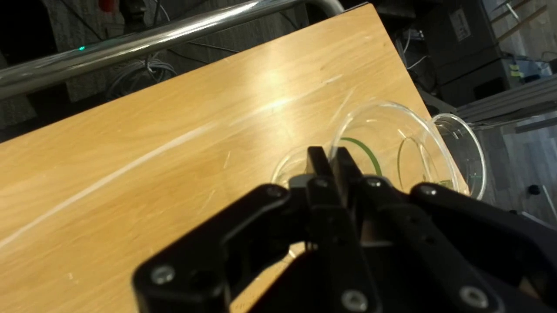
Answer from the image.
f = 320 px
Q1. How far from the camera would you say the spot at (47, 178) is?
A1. As far as I can tell, the spot at (47, 178) is 0.24 meters from the camera.

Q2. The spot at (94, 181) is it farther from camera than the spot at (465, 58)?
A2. no

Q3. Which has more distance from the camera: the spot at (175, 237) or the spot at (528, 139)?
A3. Comparing how far the spot at (528, 139) and the spot at (175, 237) are from the camera, the farther is the spot at (528, 139).

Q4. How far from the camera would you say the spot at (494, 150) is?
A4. The spot at (494, 150) sits 2.41 meters from the camera.

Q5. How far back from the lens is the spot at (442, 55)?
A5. From the lens, the spot at (442, 55) is about 1.75 meters away.

